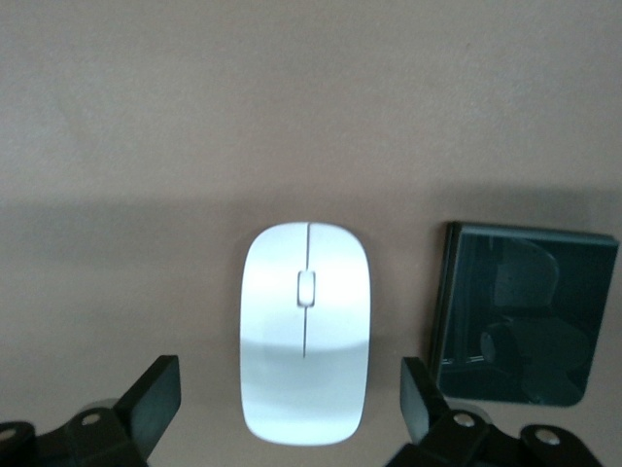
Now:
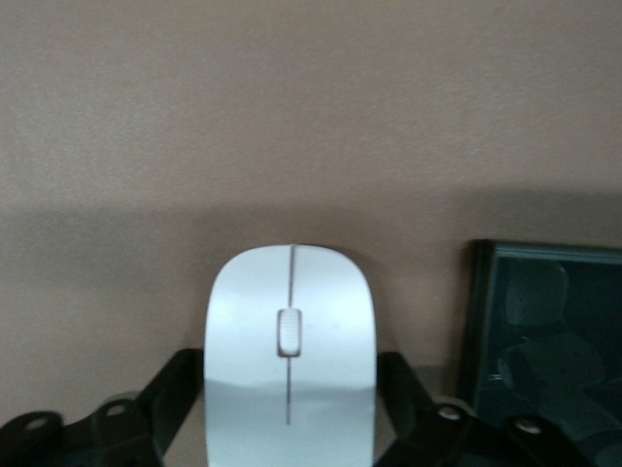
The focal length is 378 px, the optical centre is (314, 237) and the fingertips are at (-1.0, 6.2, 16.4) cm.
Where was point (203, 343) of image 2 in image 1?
[240, 298]
